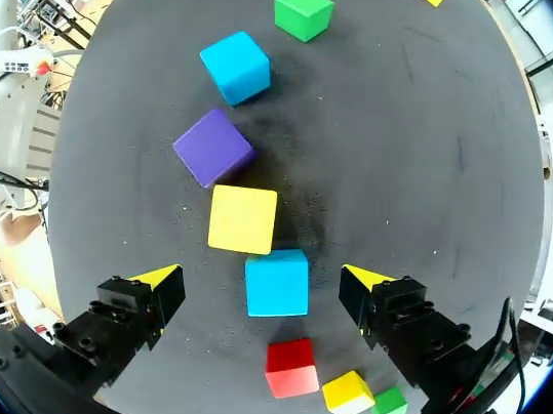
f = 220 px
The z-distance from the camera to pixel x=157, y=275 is 0.09 meters.
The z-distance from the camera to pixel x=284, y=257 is 0.11 meters.
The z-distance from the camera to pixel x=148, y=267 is 0.13 meters.
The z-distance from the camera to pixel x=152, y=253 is 0.13 meters.
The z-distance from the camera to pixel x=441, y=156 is 0.12 meters.
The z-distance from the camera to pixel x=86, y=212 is 0.13 meters.
